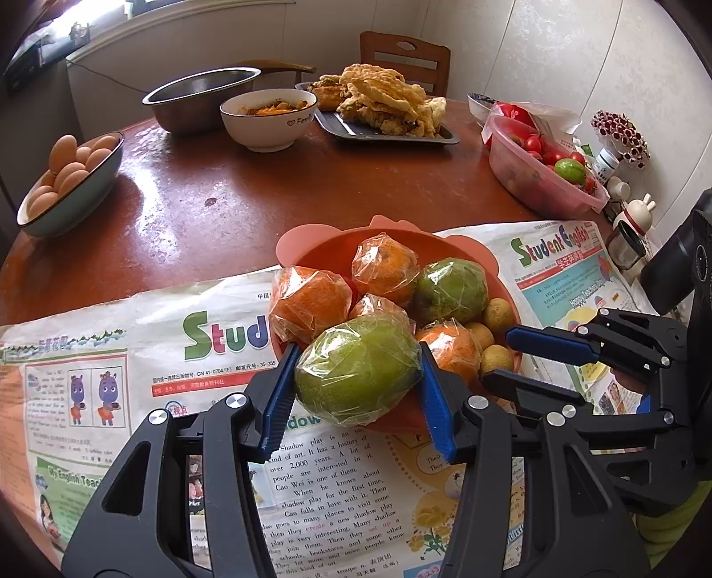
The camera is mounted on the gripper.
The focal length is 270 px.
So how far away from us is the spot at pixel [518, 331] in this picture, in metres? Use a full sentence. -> Relative to the camera, the spot at pixel [518, 331] sits at a depth of 0.14 metres.
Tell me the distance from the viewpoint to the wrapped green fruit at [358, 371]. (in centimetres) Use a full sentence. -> The wrapped green fruit at [358, 371] has a depth from the camera of 9 centimetres.
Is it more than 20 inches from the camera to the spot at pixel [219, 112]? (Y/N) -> N
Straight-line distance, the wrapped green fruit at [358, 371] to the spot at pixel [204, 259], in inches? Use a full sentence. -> As the crow flies, the wrapped green fruit at [358, 371] to the spot at pixel [204, 259] is 6 inches.
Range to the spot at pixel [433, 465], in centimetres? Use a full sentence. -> Seen from the camera, the spot at pixel [433, 465] lies at a depth of 13 centimetres.
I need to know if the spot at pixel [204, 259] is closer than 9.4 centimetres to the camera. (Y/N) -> N
